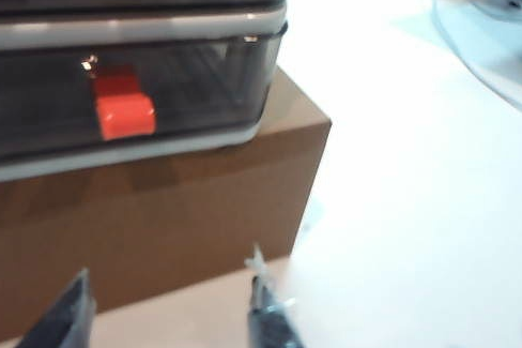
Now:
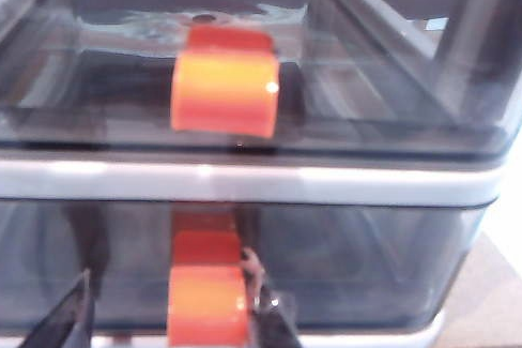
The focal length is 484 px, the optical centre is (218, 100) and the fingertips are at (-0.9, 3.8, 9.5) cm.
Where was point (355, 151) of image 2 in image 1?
[203, 4]
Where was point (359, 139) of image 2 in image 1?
out of view
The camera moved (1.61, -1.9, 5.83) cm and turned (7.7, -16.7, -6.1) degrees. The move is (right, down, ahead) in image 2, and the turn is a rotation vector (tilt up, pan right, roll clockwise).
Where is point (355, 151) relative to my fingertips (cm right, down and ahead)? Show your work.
In image 1: (203, 4)
Lens distortion: small
Corrected for the turn = (203, 4) rotated by (-7.7, 16.7, 6.1) degrees = (353, 75)
Shift in y = 75 - 151 = -76 px
Pixels from centre = 75 - 100 = -25 px
Depth = (focal length * move down - pixels from centre * move ahead) / shift = (484 * (-1.9) - (-25) * 5.83) / (-76) = (-919.6 - (-145.75)) / (-76) = -773.85 / (-76) = 10.2 cm
Right of the camera = (x - centre x) * depth / focal length = (355 - 218) * 10.2 / 484 = 2.9 cm
Down from the camera = (y - centre y) * depth / focal length = (151 - 100) * 10.2 / 484 = 1.1 cm
From the fingertips = (right, down, depth) - fingertips = (2.9, 1.1, 10.2) - (-0.9, 3.8, 9.5) = (3.8, -2.7, 0.7) cm
Between the fingers? no
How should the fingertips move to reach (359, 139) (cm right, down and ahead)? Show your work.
In image 1: out of view, so can't triangulate
Depth: about 9.9 cm
Right of the camera = (x - centre x) * depth / focal length = (359 - 218) * 9.9 / 484 = 2.9 cm
Down from the camera = (y - centre y) * depth / focal length = (139 - 100) * 9.9 / 484 = 0.8 cm
From the fingertips = (right, down, depth) - fingertips = (2.9, 0.8, 9.9) - (-0.9, 3.8, 9.5) = (3.8, -3.0, 0.4) cm
Between the fingers? no
